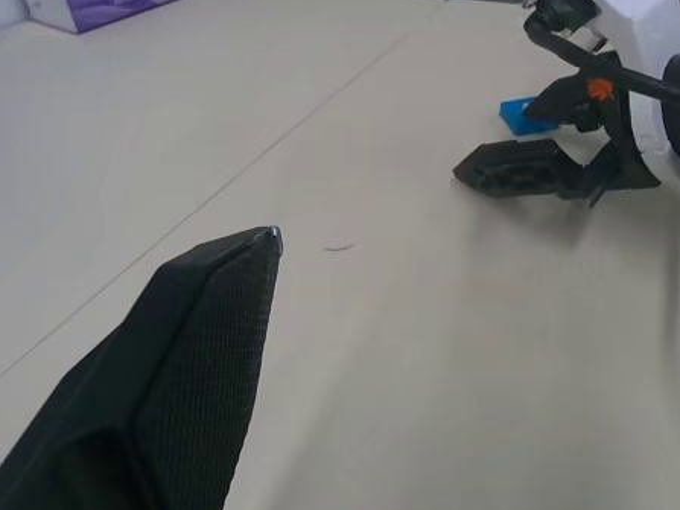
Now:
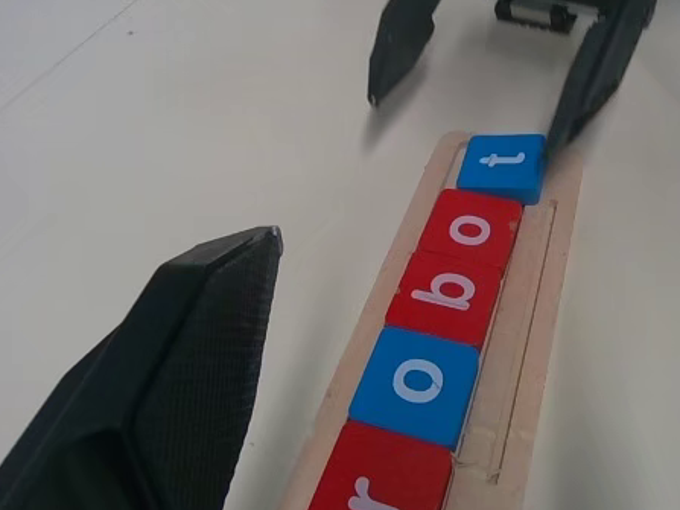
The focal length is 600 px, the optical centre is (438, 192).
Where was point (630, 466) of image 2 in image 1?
out of view
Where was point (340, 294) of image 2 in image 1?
out of view
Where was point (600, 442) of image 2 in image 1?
out of view
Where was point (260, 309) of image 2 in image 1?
on the gripper
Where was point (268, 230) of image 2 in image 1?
on the gripper
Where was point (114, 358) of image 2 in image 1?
on the gripper
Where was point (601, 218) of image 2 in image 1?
out of view
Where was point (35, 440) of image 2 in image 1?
on the gripper
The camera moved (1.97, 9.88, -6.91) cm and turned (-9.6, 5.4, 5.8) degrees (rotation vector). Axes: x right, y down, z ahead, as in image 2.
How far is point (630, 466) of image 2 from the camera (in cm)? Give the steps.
In image 1: out of view, so can't triangulate
Estimated depth ≈ 15.7 cm
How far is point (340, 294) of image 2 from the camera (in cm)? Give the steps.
In image 1: out of view, so can't triangulate
Estimated depth ≈ 19.9 cm
